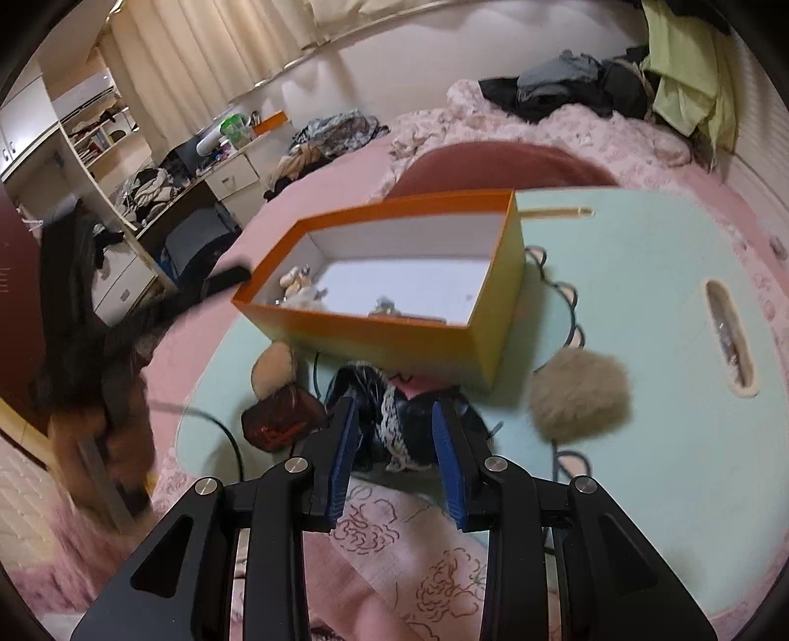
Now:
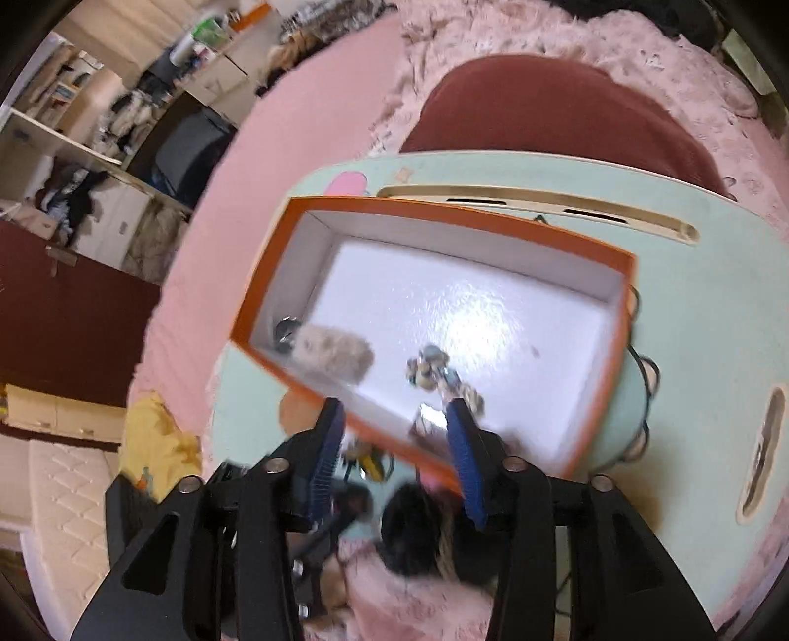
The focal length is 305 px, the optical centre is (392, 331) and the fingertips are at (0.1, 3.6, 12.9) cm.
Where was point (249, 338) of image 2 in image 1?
[252, 300]
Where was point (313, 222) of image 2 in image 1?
[310, 244]
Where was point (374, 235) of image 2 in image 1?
[354, 254]
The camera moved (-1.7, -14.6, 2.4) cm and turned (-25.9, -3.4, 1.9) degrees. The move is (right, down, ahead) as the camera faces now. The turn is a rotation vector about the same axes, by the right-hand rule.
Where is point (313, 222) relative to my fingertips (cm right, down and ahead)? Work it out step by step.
Match in image 1: (310, 244)
Lens distortion: small
Without the rotation = (310, 244) rotated by (25.9, 3.4, -1.9) degrees = (303, 65)
Shift in y = 65 − 222 = -157 px
Pixels from centre = 65 − 331 = -266 px
Depth = (focal length × move down − pixels from centre × move ahead) / shift = (305 × (-14.6) − (-266) × 2.4) / (-157) = (-4453 − (-638.4)) / (-157) = -3814.6 / (-157) = 24.3 cm
Right of the camera ≈ -6.8 cm
Down from the camera ≈ -9.3 cm
From the fingertips = (right, down, depth) − fingertips = (-6.8, -9.3, 24.3) − (0.1, 3.6, 12.9) = (-6.9, -12.9, 11.4) cm
Between the fingers? no
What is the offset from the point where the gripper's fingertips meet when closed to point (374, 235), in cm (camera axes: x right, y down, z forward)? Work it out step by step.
Match in image 1: (354, 254)
Lens distortion: small
Without the rotation = (354, 254) rotated by (25.9, 3.4, -1.9) degrees = (359, 77)
Shift in y = 77 − 235 = -158 px
Pixels from centre = 77 − 331 = -254 px
Depth = (focal length × move down − pixels from centre × move ahead) / shift = (305 × (-14.6) − (-254) × 2.4) / (-158) = (-4453 − (-609.6)) / (-158) = -3843.4 / (-158) = 24.3 cm
Right of the camera ≈ -1.5 cm
Down from the camera ≈ -7.9 cm
From the fingertips = (right, down, depth) − fingertips = (-1.5, -7.9, 24.3) − (0.1, 3.6, 12.9) = (-1.6, -11.5, 11.4) cm
Between the fingers? no
